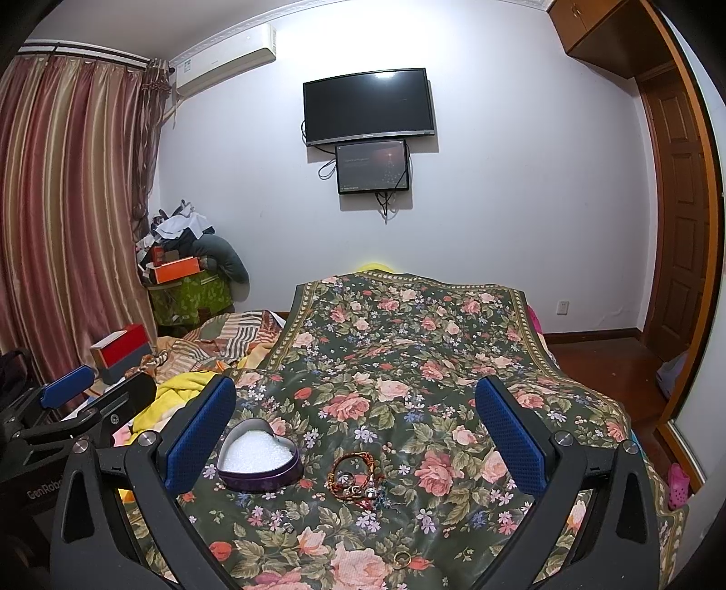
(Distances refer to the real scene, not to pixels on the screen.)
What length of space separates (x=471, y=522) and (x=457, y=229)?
60.05 inches

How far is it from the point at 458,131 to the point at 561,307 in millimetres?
1278

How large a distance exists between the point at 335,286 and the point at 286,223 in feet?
3.238

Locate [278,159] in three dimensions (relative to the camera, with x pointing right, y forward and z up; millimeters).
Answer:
(-469, 1565, 882)

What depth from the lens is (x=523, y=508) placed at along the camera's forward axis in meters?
0.160

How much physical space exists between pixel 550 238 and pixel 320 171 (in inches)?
57.60

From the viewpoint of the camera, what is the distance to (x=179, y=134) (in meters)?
1.615

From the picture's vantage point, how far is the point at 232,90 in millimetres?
1455

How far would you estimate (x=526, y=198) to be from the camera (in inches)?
52.69

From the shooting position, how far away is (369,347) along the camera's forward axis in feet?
2.241

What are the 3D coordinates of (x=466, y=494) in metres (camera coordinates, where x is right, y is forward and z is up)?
(0.117, 0.223, -0.201)

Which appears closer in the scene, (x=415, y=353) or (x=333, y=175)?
(x=415, y=353)

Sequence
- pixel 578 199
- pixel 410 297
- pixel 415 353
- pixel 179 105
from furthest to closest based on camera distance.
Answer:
pixel 179 105 → pixel 578 199 → pixel 410 297 → pixel 415 353

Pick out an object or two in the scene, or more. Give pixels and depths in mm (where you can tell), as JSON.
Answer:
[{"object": "gold ring", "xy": [402, 559]}, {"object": "pink shoe", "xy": [679, 486]}, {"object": "floral cloth", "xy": [409, 345], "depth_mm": 616}, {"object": "wooden door", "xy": [681, 254]}]

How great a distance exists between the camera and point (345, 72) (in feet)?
4.288

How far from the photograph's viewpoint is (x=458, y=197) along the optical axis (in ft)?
4.703

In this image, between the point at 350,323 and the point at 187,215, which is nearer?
the point at 350,323

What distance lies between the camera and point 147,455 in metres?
0.055
